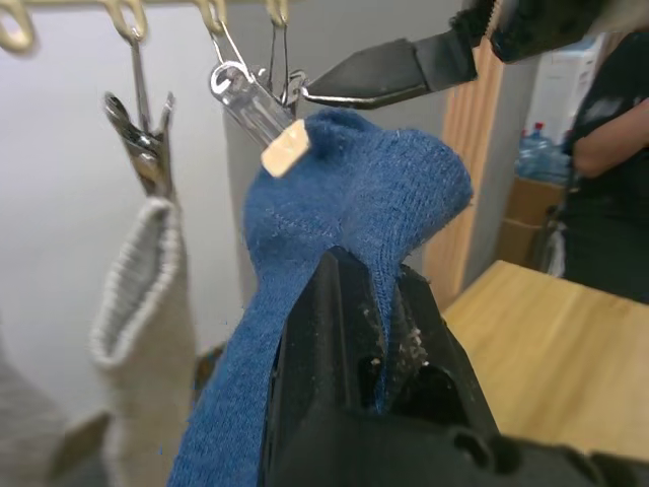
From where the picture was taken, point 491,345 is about 38.8 cm away.
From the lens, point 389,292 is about 7.6 cm away.
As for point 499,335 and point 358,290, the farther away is point 499,335.
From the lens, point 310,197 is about 13.4 cm away.
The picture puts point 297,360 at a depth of 6.6 cm.
